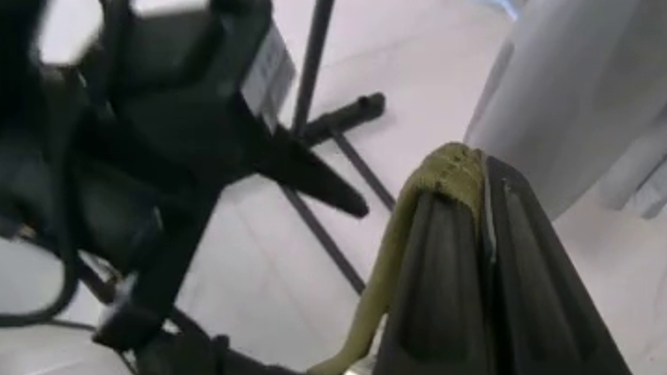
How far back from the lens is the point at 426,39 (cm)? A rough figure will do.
About 134 cm from the camera.
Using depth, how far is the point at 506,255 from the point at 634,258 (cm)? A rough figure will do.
The distance is about 119 cm.
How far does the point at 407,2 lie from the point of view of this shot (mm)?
That's 1392 mm.
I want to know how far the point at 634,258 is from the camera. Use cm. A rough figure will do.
I'd estimate 115 cm.
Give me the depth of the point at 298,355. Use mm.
The camera is 949 mm from the point at 298,355.
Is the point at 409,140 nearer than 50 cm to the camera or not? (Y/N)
N
